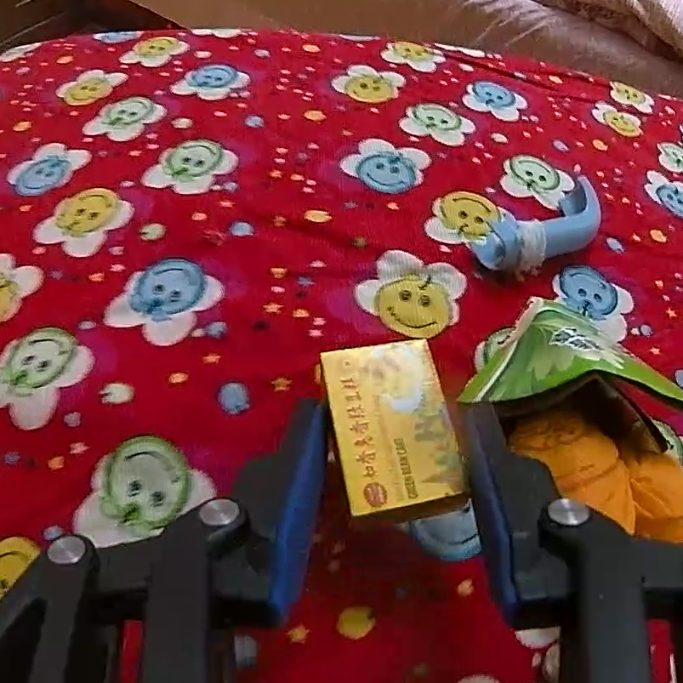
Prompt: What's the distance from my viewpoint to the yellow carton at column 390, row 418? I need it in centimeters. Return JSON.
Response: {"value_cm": 11.4}

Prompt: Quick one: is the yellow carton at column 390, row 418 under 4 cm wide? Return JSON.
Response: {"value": true}

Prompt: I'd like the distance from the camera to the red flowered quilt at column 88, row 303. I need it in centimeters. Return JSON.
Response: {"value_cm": 16.0}

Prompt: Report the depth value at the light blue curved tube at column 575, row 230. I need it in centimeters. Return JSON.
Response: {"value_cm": 20.1}

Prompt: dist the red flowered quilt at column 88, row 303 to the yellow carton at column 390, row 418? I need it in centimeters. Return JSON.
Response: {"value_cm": 11.8}

